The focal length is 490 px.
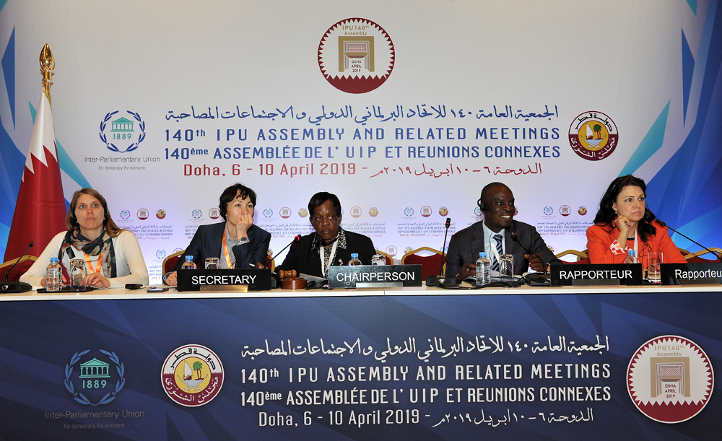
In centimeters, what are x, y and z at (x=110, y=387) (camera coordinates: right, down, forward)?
(-103, 69, 203)

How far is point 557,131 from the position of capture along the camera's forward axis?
409 centimetres

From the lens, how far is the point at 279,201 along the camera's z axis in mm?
4125

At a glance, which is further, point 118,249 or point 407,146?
point 407,146

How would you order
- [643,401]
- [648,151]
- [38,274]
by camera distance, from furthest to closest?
[648,151], [38,274], [643,401]

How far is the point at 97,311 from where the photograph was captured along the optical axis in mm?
2068

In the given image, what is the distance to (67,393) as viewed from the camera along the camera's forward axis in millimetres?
2025

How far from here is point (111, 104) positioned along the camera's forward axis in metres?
4.04

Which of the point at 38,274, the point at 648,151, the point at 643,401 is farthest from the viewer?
the point at 648,151

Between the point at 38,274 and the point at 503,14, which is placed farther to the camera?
the point at 503,14

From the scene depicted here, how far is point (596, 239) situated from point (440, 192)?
133cm

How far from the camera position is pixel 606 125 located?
13.4 feet

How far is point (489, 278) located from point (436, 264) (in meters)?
1.40

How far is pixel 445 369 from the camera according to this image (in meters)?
2.07

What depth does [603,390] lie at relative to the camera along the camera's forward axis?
81.1 inches

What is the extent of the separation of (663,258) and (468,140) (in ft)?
5.54

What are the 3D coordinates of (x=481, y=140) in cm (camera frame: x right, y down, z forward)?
(100, -67, 410)

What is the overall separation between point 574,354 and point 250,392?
136 centimetres

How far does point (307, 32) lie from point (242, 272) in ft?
8.43

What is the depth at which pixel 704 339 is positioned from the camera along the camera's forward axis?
2.08 metres

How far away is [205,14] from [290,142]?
126 cm

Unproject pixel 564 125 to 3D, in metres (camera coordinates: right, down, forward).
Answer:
(1.69, -0.79, 4.10)
